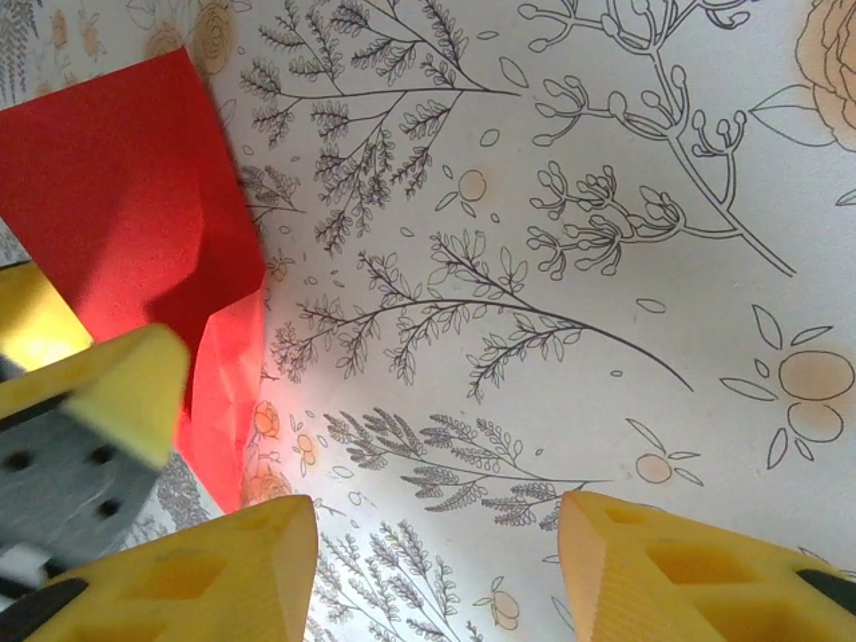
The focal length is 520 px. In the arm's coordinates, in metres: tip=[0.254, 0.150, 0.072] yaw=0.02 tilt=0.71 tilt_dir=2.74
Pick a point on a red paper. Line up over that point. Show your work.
Red paper: at (123, 201)
Where the gripper would land: (577, 418)
Offset right in the picture ≈ -0.164 m
Offset up in the picture ≈ 0.065 m
Picture right, in the arm's axes = (cos(yaw), sin(yaw)) = (cos(0.02), sin(0.02)) = (1.000, 0.020)
Picture up, in the arm's axes = (-sin(yaw), cos(yaw)) = (-0.020, 1.000)
Move = offset right · picture right + offset up · picture up = -0.164 · (1.000, 0.020) + 0.065 · (-0.020, 1.000) = (-0.165, 0.062) m
Goal = tip + move = (0.254, 0.150) + (-0.165, 0.062) = (0.089, 0.212) m
Length of the move = √((-0.165)² + 0.062²) = 0.176 m
Lined up before the move (within 0.02 m)? 0.176 ≥ 0.02, so no
